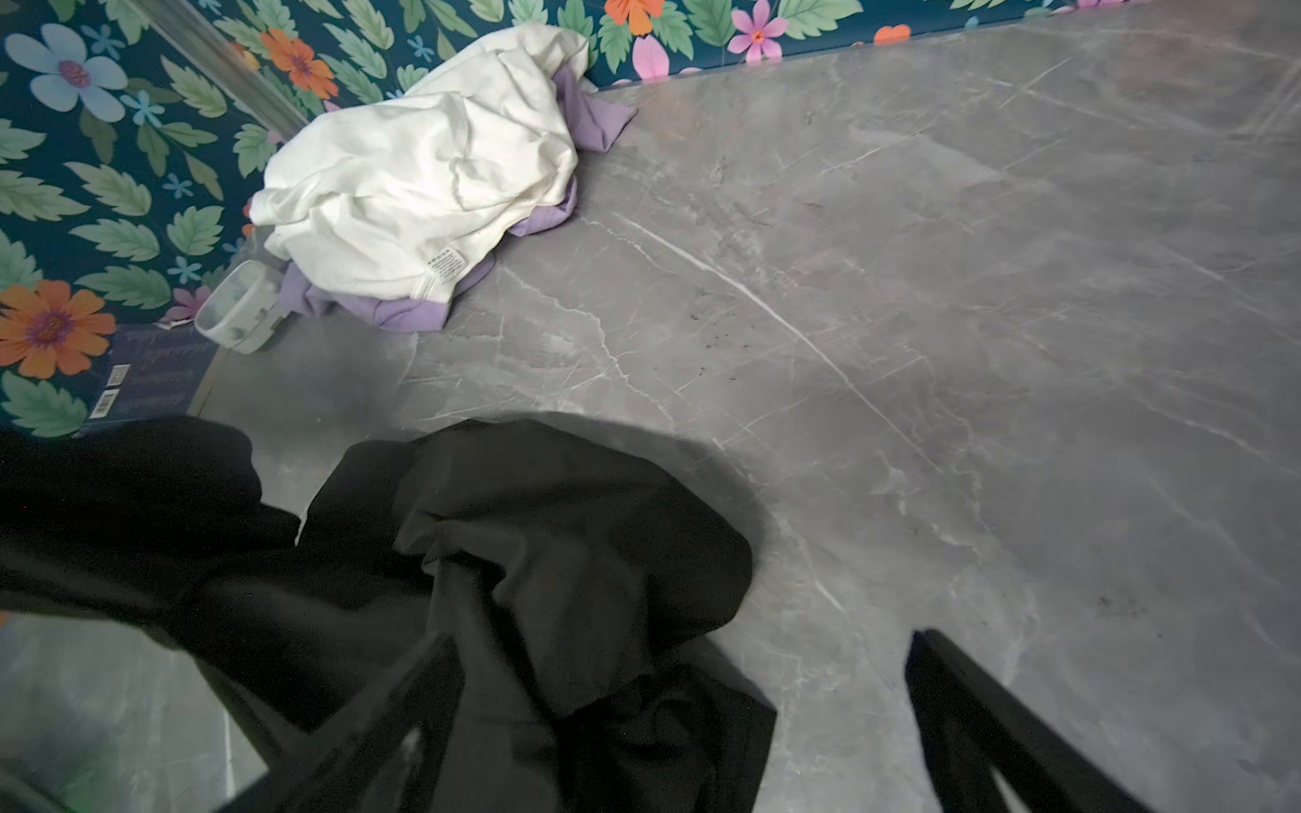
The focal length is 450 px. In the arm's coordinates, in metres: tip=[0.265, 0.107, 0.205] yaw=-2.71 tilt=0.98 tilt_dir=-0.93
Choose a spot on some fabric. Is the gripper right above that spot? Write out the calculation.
Fabric: pixel (563, 563)
Going straight down, the gripper lands at: (776, 650)
Offset right in the picture ≈ -0.080 m
Offset up in the picture ≈ 0.034 m
Picture right, in the arm's axes = (cos(yaw), sin(yaw)) = (cos(-2.71), sin(-2.71)) = (-0.908, -0.418)
Picture up, in the arm's axes = (-sin(yaw), cos(yaw)) = (0.418, -0.908)
Move = offset right × picture right + offset up × picture up = -0.080 × (-0.908, -0.418) + 0.034 × (0.418, -0.908) = (0.087, 0.003) m
Goal = tip + move = (0.265, 0.107) + (0.087, 0.003) = (0.352, 0.110) m
Length of the move = √(0.087² + 0.003²) = 0.087 m
Lined up (within 0.02 m)? 0.087 ≥ 0.02, so no
